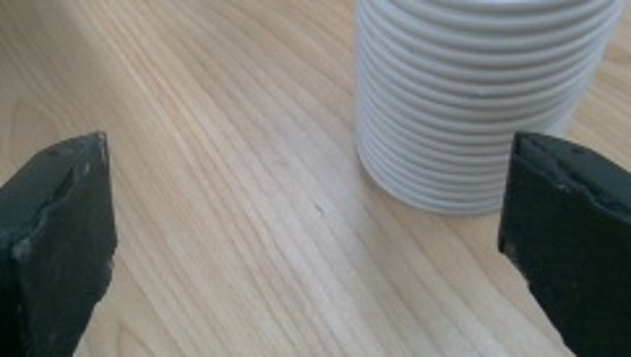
Seen from the camera, of the surface at (x=134, y=1) and the surface at (x=355, y=207) the further one is the surface at (x=134, y=1).
Seen from the camera, of the surface at (x=522, y=126) and the surface at (x=191, y=267) the further one is the surface at (x=191, y=267).
Seen from the camera, of the surface at (x=238, y=108) and the surface at (x=460, y=256) the further one is the surface at (x=238, y=108).
Looking through the camera, the surface at (x=139, y=35) is about 270mm away.
Going straight from the surface at (x=238, y=108) to the surface at (x=522, y=126) covers 119mm.
